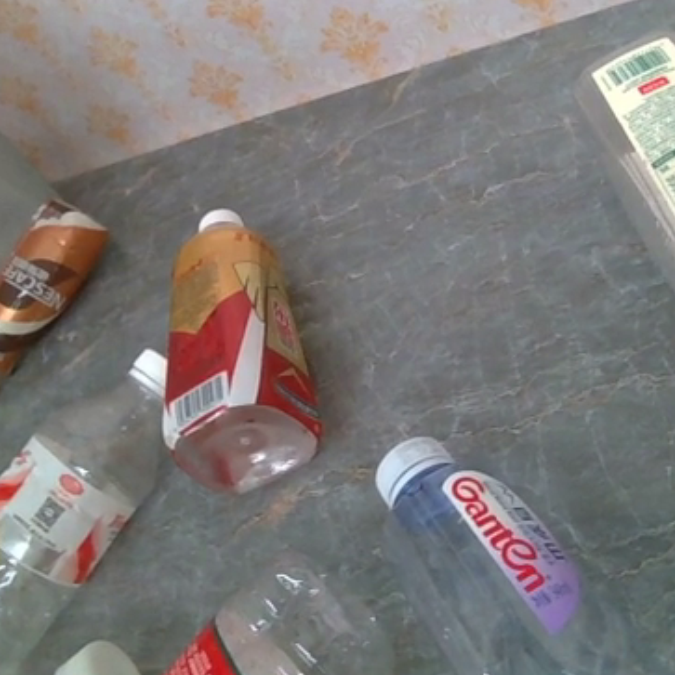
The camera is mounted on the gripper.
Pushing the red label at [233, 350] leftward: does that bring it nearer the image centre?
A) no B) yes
A)
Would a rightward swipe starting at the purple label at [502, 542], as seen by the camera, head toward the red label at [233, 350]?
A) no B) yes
A)
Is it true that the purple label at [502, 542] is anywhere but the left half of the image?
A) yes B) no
A)
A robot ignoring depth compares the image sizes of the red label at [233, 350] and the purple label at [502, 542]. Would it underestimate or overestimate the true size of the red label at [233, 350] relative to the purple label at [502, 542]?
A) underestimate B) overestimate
A)
